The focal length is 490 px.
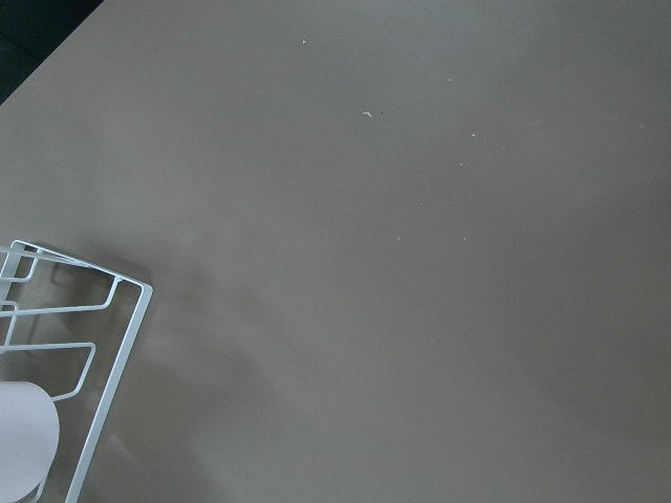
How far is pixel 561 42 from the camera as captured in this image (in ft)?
1.236

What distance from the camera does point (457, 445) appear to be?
346 millimetres

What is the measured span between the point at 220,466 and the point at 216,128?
27.1 centimetres

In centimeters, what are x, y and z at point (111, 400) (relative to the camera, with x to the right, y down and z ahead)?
(-18.0, 11.8, 39.1)

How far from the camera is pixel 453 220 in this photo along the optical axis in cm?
37.0

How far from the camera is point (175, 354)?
38.8 centimetres

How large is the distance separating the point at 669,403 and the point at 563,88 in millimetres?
238

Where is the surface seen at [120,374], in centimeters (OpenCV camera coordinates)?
(-17.4, 9.7, 39.2)

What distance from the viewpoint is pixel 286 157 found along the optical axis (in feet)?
1.307

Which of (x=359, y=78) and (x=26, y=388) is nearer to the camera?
(x=26, y=388)

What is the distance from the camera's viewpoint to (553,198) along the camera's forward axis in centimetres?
36.1

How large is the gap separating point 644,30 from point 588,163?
0.374 ft

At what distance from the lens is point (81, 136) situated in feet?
1.417

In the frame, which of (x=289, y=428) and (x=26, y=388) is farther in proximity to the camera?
(x=289, y=428)

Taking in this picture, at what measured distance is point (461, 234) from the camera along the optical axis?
367mm

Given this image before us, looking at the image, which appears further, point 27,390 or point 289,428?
point 289,428

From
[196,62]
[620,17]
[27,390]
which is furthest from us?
[196,62]

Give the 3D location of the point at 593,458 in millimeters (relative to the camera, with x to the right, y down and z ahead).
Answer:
(176, 139, 331)

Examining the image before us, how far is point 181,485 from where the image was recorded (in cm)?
37.2

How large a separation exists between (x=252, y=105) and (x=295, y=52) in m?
0.057

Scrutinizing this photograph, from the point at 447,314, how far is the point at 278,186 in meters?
0.167

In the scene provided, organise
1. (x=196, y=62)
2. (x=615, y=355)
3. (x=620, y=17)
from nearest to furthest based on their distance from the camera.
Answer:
(x=615, y=355) → (x=620, y=17) → (x=196, y=62)

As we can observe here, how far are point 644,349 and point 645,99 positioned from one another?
0.603 feet
